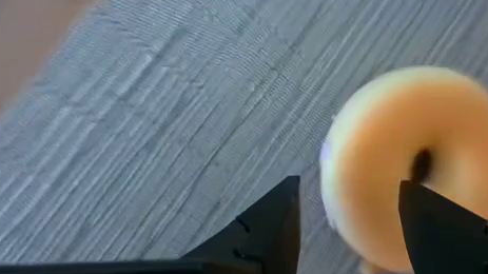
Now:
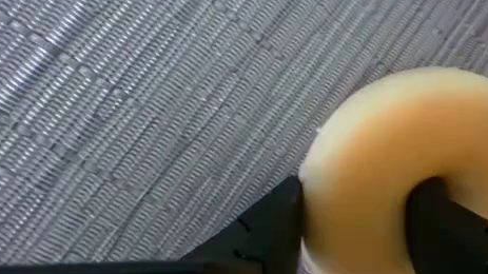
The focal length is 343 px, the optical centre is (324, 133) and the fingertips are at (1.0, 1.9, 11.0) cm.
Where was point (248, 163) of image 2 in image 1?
[284, 136]
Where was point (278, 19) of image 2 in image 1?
[305, 31]
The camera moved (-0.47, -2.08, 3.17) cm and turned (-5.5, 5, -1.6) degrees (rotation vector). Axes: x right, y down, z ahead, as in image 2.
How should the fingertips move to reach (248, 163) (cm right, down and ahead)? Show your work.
Same point in image 1: (284, 136)
Lens distortion: small
Without the rotation = (284, 136) rotated by (5.5, -5, 1.6) degrees = (253, 101)
Shift in y = 101 - 163 = -62 px
Pixels from centre = 101 - 133 = -32 px
Depth = (focal length * move down - pixels from centre * move ahead) / shift = (343 * (-2.08) - (-32) * 3.17) / (-62) = (-713.44 - (-101.44)) / (-62) = -612 / (-62) = 9.9 cm
Right of the camera = (x - centre x) * depth / focal length = (248 - 324) * 9.9 / 343 = -2.2 cm
Down from the camera = (y - centre y) * depth / focal length = (163 - 133) * 9.9 / 343 = 0.9 cm
Offset = (right, down, depth) - fingertips = (-2.2, 0.9, 9.9) - (1.0, 1.9, 11.0) = (-3.2, -1.0, -1.1) cm
Would closing now pinch that exact spot? maybe
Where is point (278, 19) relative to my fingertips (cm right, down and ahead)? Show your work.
Same point in image 1: (305, 31)
Lens distortion: small
Without the rotation = (305, 31) rotated by (5.5, -5, 1.6) degrees = (277, -8)
Shift in y = -8 - 19 = -27 px
Pixels from centre = -8 - 133 = -141 px
Depth = (focal length * move down - pixels from centre * move ahead) / shift = (343 * (-2.08) - (-141) * 3.17) / (-27) = (-713.44 - (-446.97)) / (-27) = -266.47 / (-27) = 9.9 cm
Right of the camera = (x - centre x) * depth / focal length = (278 - 324) * 9.9 / 343 = -1.3 cm
Down from the camera = (y - centre y) * depth / focal length = (19 - 133) * 9.9 / 343 = -3.3 cm
Offset = (right, down, depth) - fingertips = (-1.3, -3.3, 9.9) - (1.0, 1.9, 11.0) = (-2.3, -5.2, -1.1) cm
Would closing now pinch that exact spot? no
